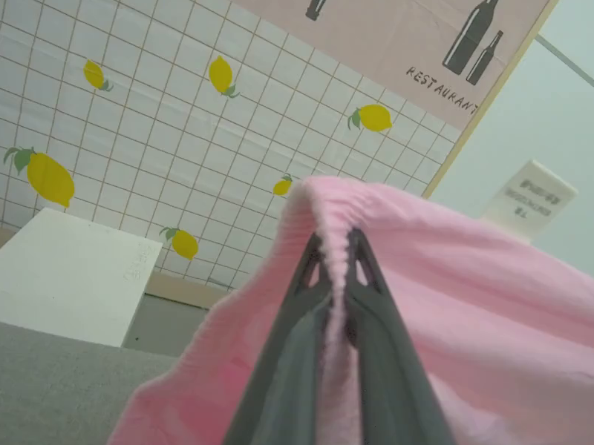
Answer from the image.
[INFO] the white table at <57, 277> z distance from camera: 591 millimetres.
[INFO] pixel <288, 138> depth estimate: 681 millimetres.
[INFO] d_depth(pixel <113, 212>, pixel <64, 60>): 137 millimetres.
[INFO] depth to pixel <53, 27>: 559 millimetres.
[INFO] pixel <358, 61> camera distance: 628 millimetres.
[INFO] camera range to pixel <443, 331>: 154 millimetres.
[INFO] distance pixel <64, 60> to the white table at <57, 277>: 340 millimetres.
